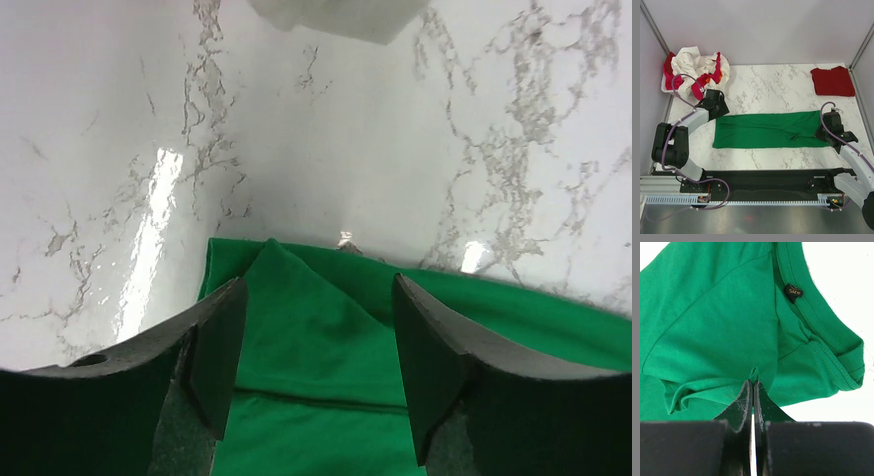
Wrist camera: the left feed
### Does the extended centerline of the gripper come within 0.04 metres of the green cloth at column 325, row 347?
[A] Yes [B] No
B

